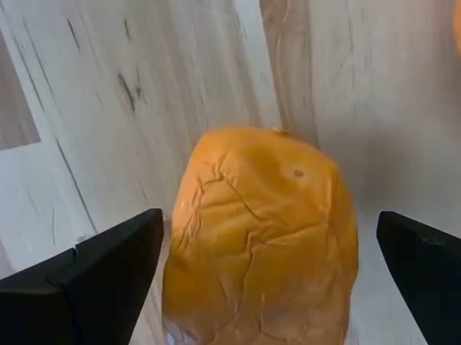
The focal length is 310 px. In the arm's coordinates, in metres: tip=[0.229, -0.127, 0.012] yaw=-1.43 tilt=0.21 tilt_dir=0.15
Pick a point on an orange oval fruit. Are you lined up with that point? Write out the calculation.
Orange oval fruit: pixel (262, 263)
Spot straight below the gripper: (271, 229)
Offset right in the image ≈ -0.006 m
Offset up in the image ≈ 0.004 m
Image right, in the arm's axes = (cos(yaw), sin(yaw)) = (cos(-1.43), sin(-1.43)) = (0.140, -0.990)
Image up, in the arm's axes = (-sin(yaw), cos(yaw)) = (0.990, 0.140)
Move = offset right · image right + offset up · image up = -0.006 · (0.140, -0.990) + 0.004 · (0.990, 0.140) = (0.003, 0.006) m
New position = tip + move = (0.229, -0.127) + (0.003, 0.006) = (0.232, -0.121) m
Distance to move = √(0.003² + 0.006²) = 0.007 m
Lined up (within 0.02 m)? 0.007 < 0.02, so yes
